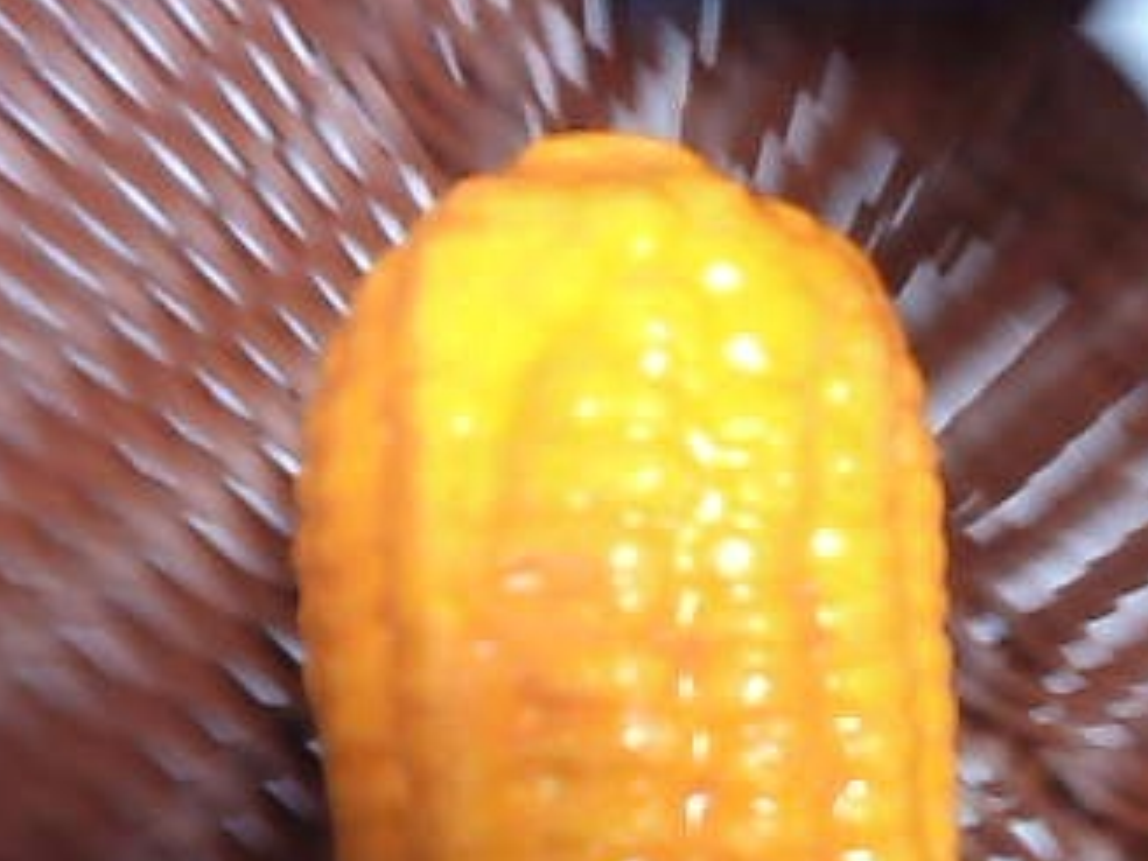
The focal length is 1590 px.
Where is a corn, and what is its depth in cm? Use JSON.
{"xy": [617, 544], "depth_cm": 10.2}
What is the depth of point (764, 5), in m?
0.169
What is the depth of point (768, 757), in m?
0.104
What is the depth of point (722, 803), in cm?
10.3
